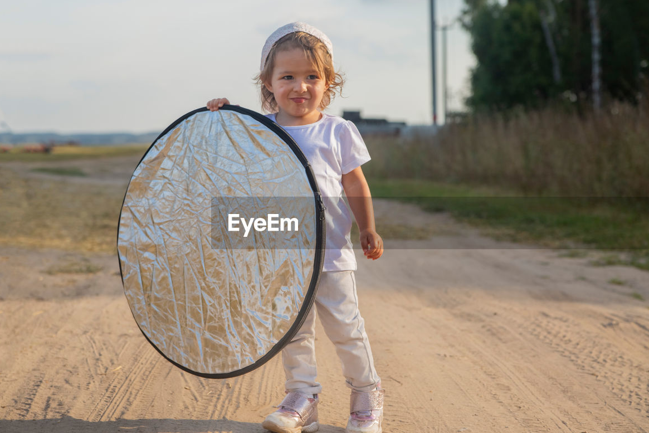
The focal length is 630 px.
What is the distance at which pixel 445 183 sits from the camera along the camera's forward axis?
48.4ft

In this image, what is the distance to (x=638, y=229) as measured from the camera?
24.6 feet

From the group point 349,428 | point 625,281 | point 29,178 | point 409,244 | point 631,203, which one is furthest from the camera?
point 29,178

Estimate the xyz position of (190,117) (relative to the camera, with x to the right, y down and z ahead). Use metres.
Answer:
(-0.54, -0.40, 2.56)

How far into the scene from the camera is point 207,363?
7.72ft

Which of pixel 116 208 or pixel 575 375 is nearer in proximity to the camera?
pixel 575 375

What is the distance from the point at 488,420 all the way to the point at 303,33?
5.67ft

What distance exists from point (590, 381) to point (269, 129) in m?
2.00

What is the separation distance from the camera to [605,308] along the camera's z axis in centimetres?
437

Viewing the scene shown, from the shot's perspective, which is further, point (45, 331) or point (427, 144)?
point (427, 144)

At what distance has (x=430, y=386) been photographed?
296 centimetres

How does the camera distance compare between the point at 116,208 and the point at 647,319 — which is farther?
the point at 116,208

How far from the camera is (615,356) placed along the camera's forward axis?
340 cm

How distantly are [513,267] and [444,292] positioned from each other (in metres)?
1.31

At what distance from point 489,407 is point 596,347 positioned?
1.15 m

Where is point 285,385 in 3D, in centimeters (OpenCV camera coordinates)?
(-16, 70, 260)

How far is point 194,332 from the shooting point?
240cm

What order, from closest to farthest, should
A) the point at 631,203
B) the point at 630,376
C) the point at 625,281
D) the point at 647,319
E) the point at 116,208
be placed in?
1. the point at 630,376
2. the point at 647,319
3. the point at 625,281
4. the point at 631,203
5. the point at 116,208

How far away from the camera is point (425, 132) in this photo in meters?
18.1

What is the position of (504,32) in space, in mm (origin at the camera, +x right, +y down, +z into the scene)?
(6053, -6204, 21359)

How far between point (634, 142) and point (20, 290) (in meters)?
7.80

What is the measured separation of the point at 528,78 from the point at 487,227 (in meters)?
14.0

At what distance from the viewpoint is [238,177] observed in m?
2.44
